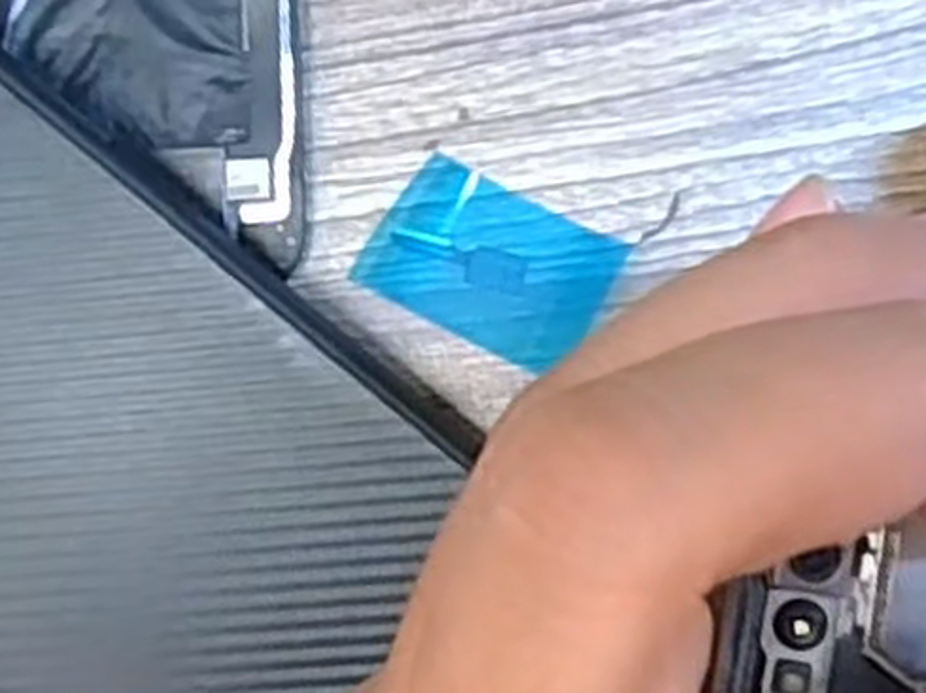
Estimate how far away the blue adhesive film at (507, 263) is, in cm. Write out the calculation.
Endpoints: (384, 212), (600, 321)
True span ~ 3.5 cm
Span in pixels = sqrt((600 - 384)**2 + (321 - 212)**2) = 242 px
Focal length ~ 1380 px
Depth = focal length * true span / span in pixels = 1380 * 3.5 / 242 = 20.0 cm
